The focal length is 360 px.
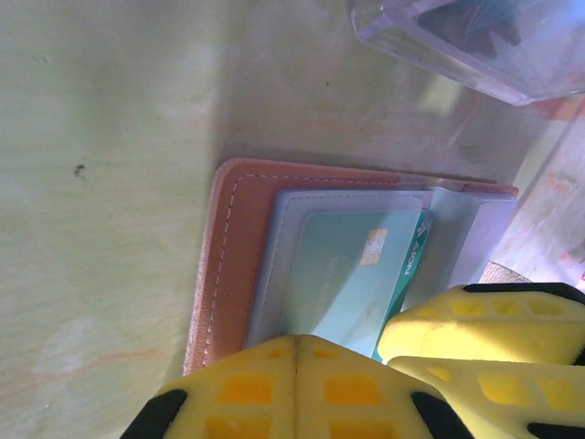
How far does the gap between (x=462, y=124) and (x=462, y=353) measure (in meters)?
0.077

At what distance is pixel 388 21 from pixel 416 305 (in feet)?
0.336

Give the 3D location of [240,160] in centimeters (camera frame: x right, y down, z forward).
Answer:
(-1.0, -1.1, 7.0)

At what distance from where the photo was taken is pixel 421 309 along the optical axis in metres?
0.124

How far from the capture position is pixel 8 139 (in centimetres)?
4.7

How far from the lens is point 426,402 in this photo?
0.060 meters

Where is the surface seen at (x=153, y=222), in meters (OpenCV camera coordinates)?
(-0.025, 0.001, 0.065)

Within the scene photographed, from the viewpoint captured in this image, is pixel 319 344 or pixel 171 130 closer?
pixel 171 130

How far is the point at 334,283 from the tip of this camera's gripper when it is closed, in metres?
0.016

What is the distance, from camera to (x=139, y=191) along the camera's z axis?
2.42 inches

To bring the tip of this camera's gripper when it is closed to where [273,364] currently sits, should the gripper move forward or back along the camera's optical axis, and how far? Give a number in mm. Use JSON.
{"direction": "back", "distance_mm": 21}

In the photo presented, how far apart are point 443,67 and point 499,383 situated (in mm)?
87

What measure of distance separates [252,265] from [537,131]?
0.547 feet

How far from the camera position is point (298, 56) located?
7.1 centimetres

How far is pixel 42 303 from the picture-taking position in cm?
5.9

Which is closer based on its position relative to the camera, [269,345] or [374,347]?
[269,345]

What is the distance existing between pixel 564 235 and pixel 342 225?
13.20 inches

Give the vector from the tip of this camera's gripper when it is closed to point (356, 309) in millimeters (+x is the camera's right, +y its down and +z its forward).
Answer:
(18, -3, 13)

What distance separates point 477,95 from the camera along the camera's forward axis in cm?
12.2

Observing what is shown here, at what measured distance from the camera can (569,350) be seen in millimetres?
108

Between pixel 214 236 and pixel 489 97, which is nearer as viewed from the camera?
pixel 214 236

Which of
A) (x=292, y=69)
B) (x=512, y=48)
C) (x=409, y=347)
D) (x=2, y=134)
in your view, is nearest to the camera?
(x=2, y=134)

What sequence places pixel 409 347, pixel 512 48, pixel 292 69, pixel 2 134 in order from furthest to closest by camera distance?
pixel 409 347, pixel 512 48, pixel 292 69, pixel 2 134

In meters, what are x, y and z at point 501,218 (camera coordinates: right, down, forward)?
(0.085, 0.000, 0.145)

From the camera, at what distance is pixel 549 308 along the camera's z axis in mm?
116

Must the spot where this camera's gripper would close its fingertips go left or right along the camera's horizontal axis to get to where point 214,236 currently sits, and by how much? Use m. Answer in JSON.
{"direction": "left", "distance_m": 0.017}
